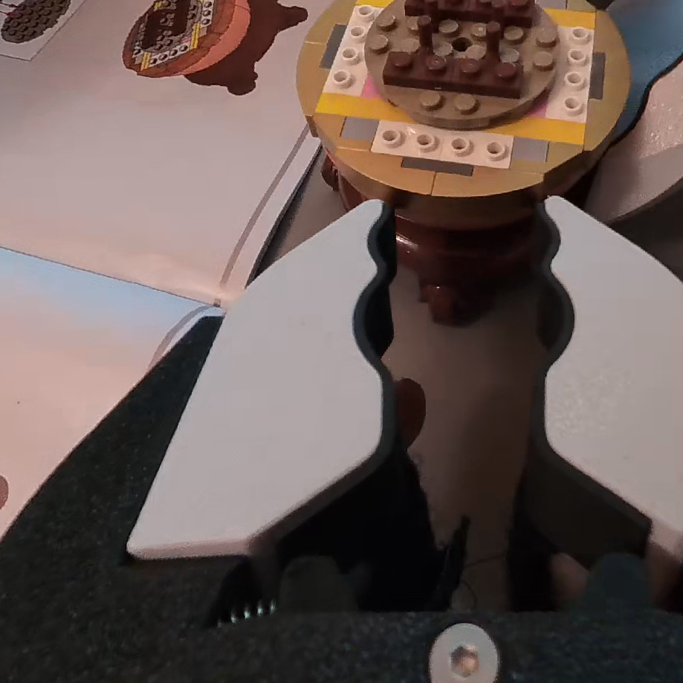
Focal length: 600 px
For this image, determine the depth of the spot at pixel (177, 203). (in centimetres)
About 21.7 centimetres.
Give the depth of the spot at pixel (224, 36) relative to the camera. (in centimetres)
About 24.4 centimetres.
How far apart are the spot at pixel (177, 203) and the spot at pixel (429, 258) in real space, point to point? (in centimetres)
About 10.2 centimetres.
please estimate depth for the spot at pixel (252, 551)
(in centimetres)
About 7.0 centimetres.
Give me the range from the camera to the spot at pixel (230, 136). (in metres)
About 0.223 metres.
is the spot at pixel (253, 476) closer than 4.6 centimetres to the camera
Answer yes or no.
No.
